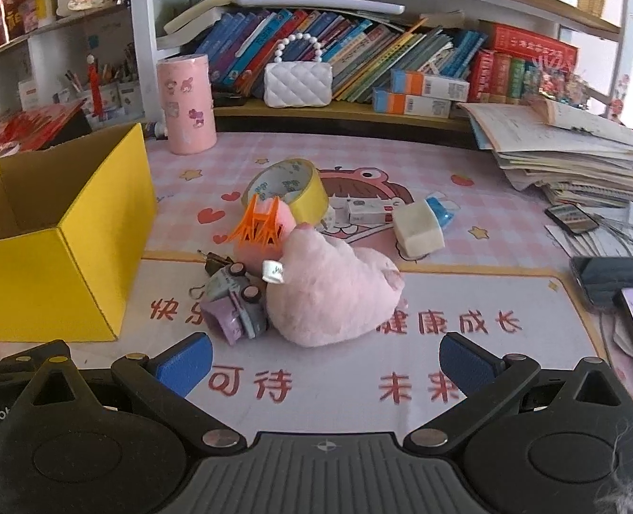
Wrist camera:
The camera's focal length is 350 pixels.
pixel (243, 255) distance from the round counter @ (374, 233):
round counter not visible
